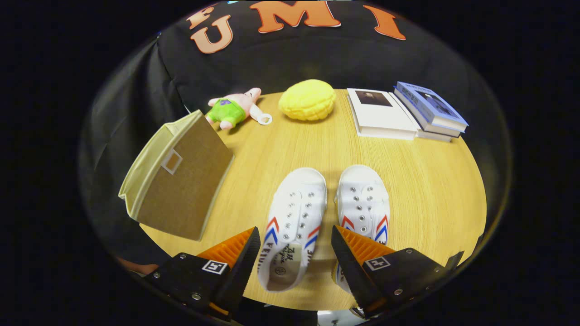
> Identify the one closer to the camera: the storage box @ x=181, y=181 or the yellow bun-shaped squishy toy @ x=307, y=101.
The storage box.
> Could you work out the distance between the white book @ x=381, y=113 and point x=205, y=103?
Approximately 41.3 inches.
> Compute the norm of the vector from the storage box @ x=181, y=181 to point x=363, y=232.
Approximately 12.0 inches.
